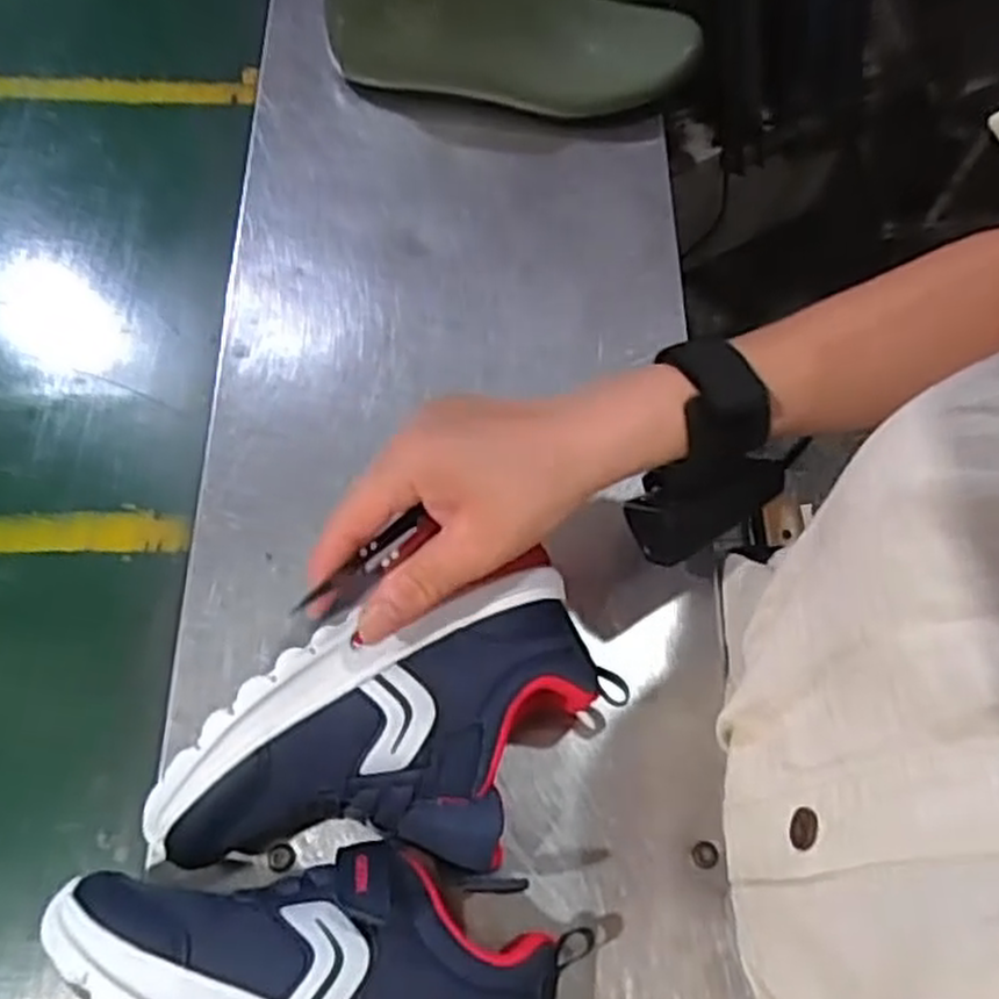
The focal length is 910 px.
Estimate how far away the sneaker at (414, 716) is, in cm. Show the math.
Opposite edges: (143, 840), (620, 682)
Real span across the view ≈ 21.0 cm
Apparent span = √((620 − 143)² + (840 − 682)²) = 502 px
Distance from the camera = focal length × real span / apparent span = 910 × 21.0 / 502 = 38.1 cm
